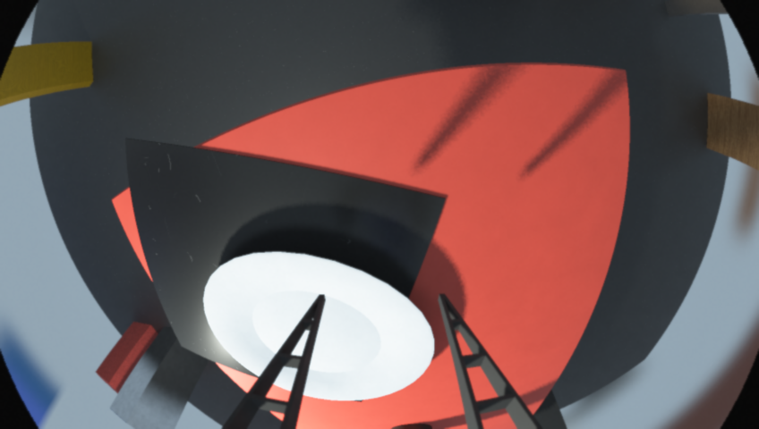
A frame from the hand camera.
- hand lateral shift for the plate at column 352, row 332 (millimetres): left by 30
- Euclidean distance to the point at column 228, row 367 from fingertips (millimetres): 356
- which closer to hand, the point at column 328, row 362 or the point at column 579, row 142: point at column 328, row 362
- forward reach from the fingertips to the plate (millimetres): 49
